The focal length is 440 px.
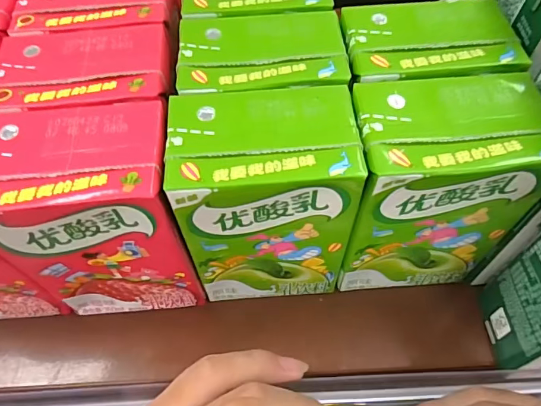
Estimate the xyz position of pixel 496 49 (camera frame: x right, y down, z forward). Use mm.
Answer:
(83, -57, 159)

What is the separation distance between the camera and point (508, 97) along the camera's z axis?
147 millimetres

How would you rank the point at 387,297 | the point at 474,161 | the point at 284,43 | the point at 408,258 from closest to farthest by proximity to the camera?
the point at 474,161, the point at 284,43, the point at 408,258, the point at 387,297

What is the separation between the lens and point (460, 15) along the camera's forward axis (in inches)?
6.65

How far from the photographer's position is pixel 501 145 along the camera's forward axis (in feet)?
0.46

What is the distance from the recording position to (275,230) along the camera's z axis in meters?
0.17

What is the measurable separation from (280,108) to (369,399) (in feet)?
0.44

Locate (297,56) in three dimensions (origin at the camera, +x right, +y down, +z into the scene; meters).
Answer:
(0.010, -0.054, 0.160)

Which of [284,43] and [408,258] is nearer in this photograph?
[284,43]

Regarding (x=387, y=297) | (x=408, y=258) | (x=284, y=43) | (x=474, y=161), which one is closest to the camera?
(x=474, y=161)

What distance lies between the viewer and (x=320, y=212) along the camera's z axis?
0.15 metres

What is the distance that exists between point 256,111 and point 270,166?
2.2 centimetres

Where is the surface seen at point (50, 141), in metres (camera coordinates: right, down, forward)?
(-0.072, -0.020, 0.141)

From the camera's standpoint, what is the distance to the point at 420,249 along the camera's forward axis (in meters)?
0.19

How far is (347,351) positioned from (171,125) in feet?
0.45

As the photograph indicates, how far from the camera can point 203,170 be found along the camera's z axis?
13.4 cm

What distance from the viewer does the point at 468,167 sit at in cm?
13.7

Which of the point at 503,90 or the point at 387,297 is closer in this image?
the point at 503,90

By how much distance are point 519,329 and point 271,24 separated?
158mm

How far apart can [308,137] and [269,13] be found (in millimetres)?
63

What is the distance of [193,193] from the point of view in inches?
5.29

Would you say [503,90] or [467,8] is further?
[467,8]

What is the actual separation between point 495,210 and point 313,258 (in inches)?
2.85
